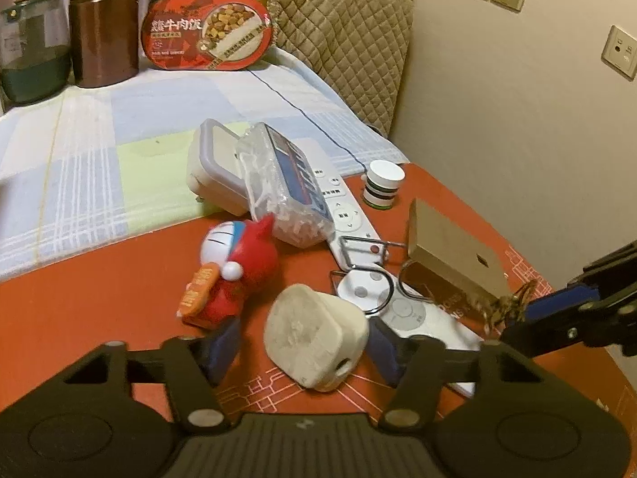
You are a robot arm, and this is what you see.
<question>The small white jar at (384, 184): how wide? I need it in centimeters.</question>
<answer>roughly 2.9 centimeters</answer>
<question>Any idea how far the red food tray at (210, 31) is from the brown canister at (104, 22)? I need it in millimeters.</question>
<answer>roughly 166 millimeters</answer>
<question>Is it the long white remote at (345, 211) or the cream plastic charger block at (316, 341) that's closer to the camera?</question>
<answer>the cream plastic charger block</answer>
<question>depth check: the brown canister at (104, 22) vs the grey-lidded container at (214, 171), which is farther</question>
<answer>the brown canister</answer>
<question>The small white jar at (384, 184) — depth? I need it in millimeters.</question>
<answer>roughly 267 millimeters</answer>
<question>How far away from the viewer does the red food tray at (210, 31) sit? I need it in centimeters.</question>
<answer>roughly 42.9 centimeters</answer>
